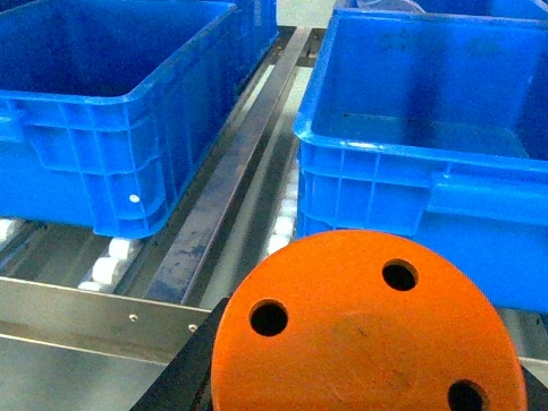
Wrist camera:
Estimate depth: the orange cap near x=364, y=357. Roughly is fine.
Close to 65 millimetres.
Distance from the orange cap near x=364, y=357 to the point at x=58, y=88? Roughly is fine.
Roughly 837 millimetres in a straight line.
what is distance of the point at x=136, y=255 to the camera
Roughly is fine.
Maybe 490 millimetres.
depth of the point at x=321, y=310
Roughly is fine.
Somewhere near 67 millimetres.
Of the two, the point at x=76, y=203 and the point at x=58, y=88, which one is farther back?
My answer is the point at x=58, y=88.
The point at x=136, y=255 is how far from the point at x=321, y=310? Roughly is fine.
Somewhere around 451 millimetres.
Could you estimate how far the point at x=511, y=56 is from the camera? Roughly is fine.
About 651 millimetres from the camera.
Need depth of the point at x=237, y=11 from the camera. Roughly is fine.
The camera is 752 millimetres from the point at x=237, y=11.
